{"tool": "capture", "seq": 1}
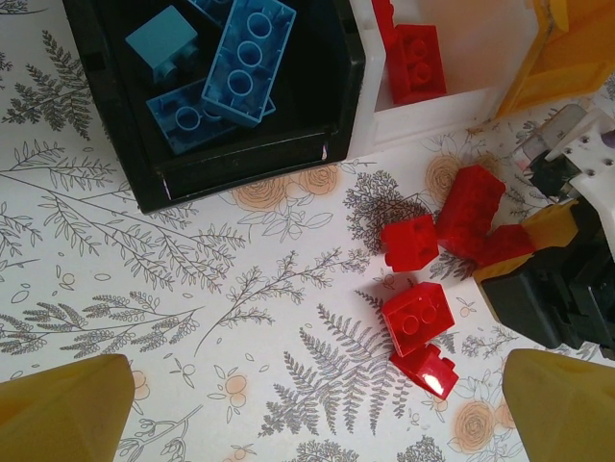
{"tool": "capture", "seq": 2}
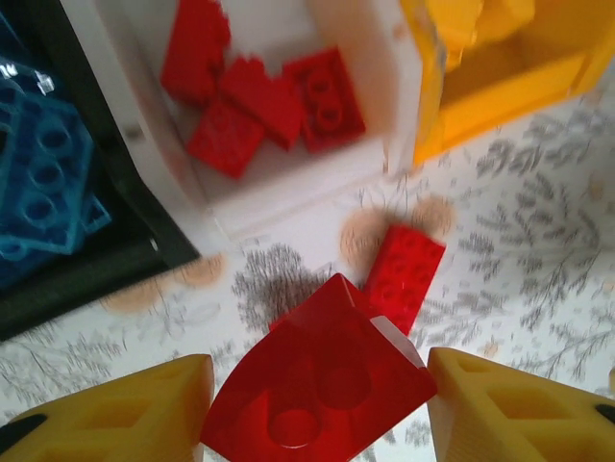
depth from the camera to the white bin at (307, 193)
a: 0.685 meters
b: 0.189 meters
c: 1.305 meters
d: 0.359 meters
b: 0.189 meters
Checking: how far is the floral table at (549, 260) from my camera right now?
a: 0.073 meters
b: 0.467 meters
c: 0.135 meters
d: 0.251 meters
d: 0.251 meters
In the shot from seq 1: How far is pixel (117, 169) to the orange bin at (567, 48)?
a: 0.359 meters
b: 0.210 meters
a: 0.359 meters
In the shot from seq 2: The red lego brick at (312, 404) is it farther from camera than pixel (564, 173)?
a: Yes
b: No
b: No
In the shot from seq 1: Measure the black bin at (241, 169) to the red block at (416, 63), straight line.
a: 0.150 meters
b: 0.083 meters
a: 0.150 meters
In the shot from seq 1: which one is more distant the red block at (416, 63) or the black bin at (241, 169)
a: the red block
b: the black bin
a: the red block
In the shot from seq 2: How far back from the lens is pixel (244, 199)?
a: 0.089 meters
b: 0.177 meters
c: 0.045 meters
b: 0.177 meters
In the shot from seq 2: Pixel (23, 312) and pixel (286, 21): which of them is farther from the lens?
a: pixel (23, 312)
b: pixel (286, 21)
b: pixel (286, 21)
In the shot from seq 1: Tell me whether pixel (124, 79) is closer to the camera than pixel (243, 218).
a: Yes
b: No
a: Yes
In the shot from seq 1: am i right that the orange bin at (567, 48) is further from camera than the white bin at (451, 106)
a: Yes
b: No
a: Yes
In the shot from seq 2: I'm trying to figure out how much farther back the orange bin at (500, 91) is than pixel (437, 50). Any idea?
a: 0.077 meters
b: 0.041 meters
b: 0.041 meters
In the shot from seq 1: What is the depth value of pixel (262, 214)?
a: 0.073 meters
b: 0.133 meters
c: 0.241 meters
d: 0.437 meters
c: 0.241 meters
